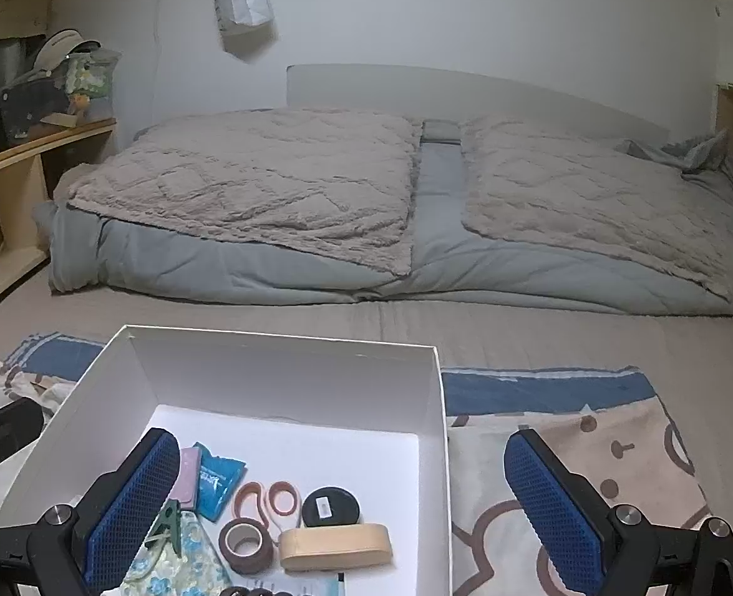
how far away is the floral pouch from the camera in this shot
8.2 inches from the camera.
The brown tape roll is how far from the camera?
Estimated at 9.6 inches.
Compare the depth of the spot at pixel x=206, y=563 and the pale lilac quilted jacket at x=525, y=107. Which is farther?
The camera can't see the pale lilac quilted jacket from here.
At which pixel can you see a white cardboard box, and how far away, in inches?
x=279, y=361, 13.3 inches
